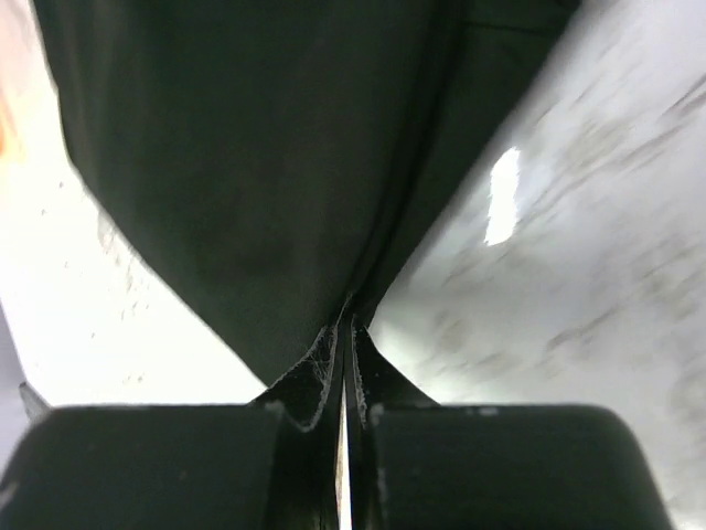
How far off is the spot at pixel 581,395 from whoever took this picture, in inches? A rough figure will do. 5 inches
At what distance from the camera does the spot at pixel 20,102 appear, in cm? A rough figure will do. 34 centimetres
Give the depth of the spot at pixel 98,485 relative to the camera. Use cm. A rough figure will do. 3 centimetres
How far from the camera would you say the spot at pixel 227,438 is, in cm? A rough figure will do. 3 centimetres
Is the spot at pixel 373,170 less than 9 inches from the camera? Yes
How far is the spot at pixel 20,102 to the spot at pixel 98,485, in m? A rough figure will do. 0.42 metres
